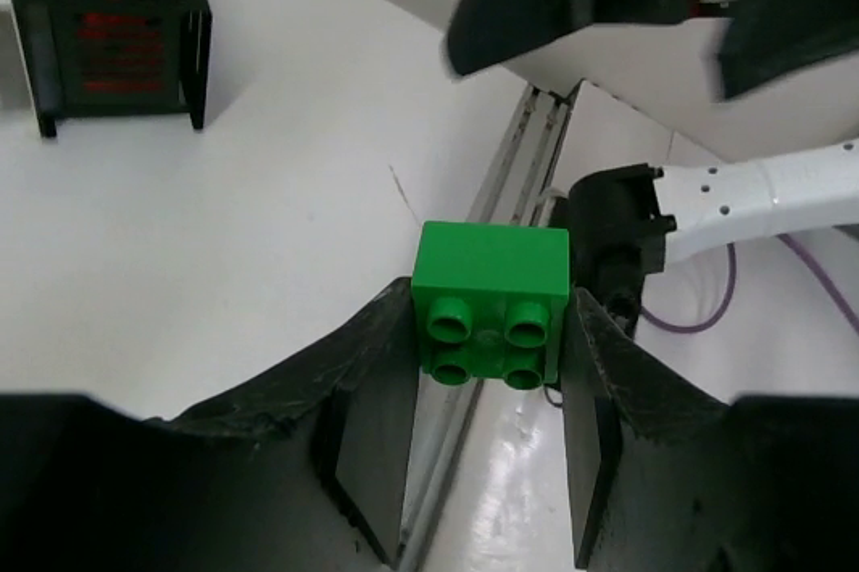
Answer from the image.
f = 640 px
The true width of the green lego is 3.0 cm.
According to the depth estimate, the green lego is 12.7 cm from the camera.
